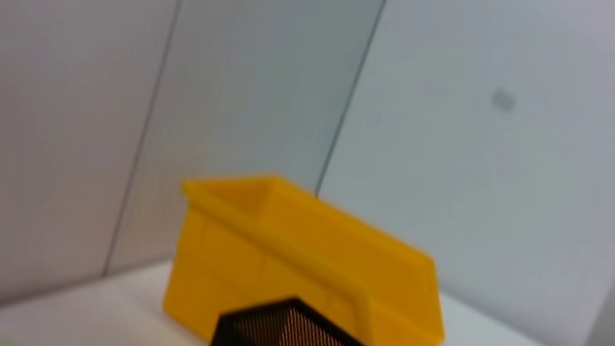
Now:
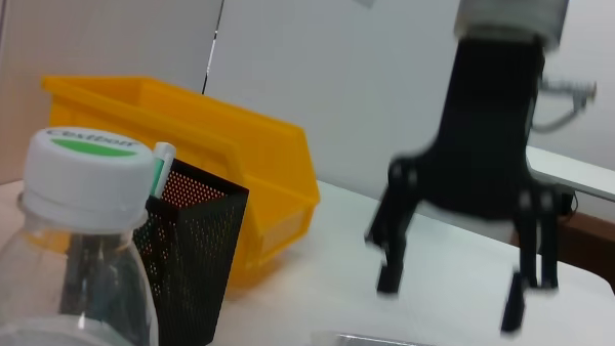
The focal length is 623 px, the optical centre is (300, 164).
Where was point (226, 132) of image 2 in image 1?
[350, 248]
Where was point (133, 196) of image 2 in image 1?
out of view
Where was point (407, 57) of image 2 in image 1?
[546, 171]
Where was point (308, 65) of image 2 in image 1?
[435, 163]
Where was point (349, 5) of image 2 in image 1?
[486, 109]
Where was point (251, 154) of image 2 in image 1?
[374, 275]
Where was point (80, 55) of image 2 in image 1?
[215, 147]
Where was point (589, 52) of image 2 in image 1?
out of view
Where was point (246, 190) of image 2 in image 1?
out of view
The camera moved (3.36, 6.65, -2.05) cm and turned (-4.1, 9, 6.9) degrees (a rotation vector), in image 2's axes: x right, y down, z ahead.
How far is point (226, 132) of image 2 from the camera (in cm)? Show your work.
In image 1: (350, 248)
Lens distortion: small
With the camera's turn undone = (350, 248) rotated by (4.1, -9, -6.9) degrees = (259, 202)
Parallax in y = 202 - 132 = 70 px
Pixels from centre = 202 - 164 = 38 px
Depth = (focal length · move down - pixels from centre · move ahead) / parallax = (623 · 6.65 - 38 · (-2.05)) / 70 = (4142.95 - (-77.9)) / 70 = 4220.85 / 70 = 60.3 cm
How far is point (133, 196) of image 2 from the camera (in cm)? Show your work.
In image 1: out of view, so can't triangulate
Depth ≈ 16.1 cm
